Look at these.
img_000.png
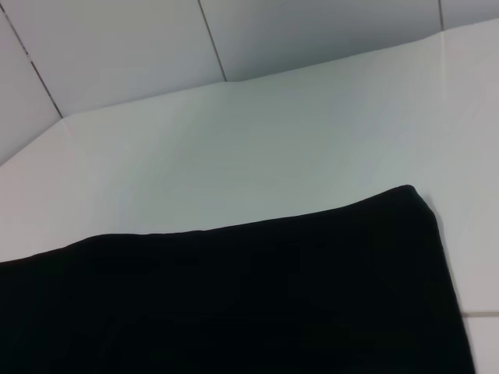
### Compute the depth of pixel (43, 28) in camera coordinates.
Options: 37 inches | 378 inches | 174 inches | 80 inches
37 inches

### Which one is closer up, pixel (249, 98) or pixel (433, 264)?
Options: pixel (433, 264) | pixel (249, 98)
pixel (433, 264)

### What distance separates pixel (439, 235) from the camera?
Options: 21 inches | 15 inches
15 inches

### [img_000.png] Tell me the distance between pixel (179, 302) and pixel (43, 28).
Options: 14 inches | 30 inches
30 inches

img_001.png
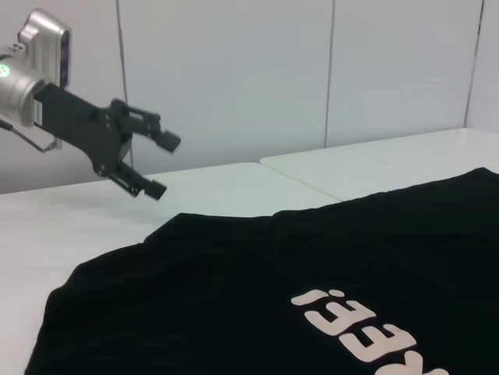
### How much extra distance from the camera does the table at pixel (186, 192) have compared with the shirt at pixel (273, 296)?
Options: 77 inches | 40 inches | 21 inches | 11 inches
11 inches

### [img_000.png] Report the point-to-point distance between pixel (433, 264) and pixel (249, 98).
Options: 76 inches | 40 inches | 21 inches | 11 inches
21 inches

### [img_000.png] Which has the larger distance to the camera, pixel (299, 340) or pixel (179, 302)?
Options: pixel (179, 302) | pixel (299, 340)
pixel (179, 302)

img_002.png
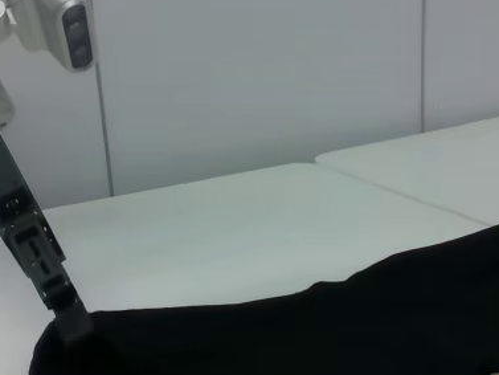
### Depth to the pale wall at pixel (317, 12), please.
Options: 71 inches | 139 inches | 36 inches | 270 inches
36 inches

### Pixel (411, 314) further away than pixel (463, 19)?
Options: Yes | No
No

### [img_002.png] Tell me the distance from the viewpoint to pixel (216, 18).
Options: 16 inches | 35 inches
35 inches

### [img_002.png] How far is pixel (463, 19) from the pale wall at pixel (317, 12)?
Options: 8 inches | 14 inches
8 inches

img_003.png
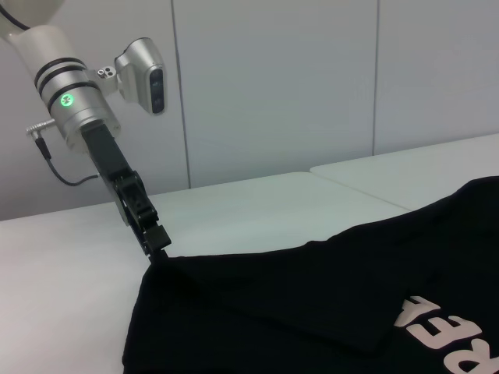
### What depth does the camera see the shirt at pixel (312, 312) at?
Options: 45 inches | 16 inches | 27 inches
16 inches

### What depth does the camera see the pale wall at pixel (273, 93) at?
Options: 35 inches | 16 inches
35 inches

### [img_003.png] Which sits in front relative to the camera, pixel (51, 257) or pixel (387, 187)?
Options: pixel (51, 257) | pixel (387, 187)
pixel (51, 257)

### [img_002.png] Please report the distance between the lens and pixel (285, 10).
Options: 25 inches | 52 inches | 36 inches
36 inches

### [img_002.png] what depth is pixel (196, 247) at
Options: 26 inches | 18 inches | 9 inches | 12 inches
26 inches

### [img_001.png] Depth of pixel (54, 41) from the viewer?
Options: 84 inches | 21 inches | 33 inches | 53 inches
21 inches

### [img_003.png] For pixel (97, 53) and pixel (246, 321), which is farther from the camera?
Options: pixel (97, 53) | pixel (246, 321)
pixel (97, 53)

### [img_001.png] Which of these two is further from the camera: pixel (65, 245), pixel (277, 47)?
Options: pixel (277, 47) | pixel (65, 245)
pixel (277, 47)

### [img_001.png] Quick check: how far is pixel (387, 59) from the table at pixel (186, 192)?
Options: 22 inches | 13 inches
22 inches

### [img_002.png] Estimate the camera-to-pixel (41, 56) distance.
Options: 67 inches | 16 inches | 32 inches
32 inches

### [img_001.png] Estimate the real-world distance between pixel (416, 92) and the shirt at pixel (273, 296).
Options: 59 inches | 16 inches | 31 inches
31 inches

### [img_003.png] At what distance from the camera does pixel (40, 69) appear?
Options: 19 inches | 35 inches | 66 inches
19 inches

